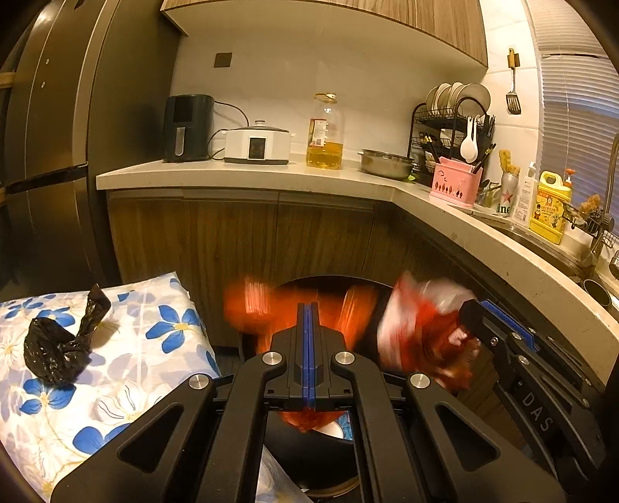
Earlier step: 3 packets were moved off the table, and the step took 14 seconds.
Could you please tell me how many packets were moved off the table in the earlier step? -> In the earlier step, 3 packets were moved off the table.
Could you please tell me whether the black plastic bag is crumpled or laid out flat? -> The black plastic bag is crumpled.
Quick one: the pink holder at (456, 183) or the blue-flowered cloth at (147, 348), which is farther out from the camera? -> The pink holder.
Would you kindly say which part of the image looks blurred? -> The reddish items near the gripper.
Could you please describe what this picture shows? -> It shows a kitchen with a long counter holding appliances and dishes, a patterned cloth in the foreground, and a black gripper in front of some blurred reddish items over a dark container.
